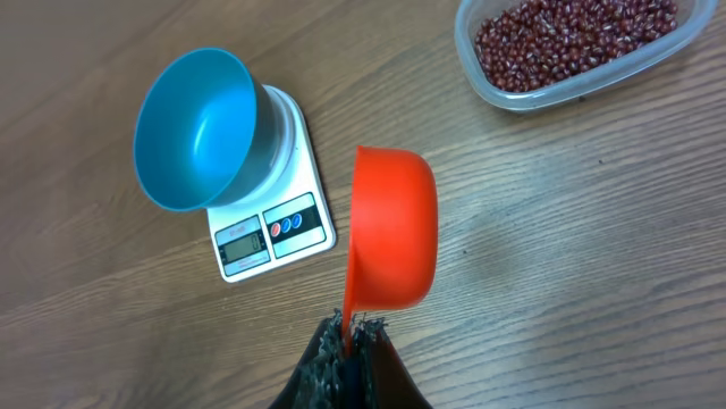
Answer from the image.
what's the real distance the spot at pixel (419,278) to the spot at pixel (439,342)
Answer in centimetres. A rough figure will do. 27 cm
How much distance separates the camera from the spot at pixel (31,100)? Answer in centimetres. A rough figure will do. 71 cm
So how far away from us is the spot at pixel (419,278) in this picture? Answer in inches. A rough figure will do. 4 in
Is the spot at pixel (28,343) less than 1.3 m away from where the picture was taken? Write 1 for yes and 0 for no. 1
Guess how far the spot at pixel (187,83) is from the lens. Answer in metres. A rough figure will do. 0.41 m
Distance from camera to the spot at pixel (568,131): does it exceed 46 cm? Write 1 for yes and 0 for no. 0
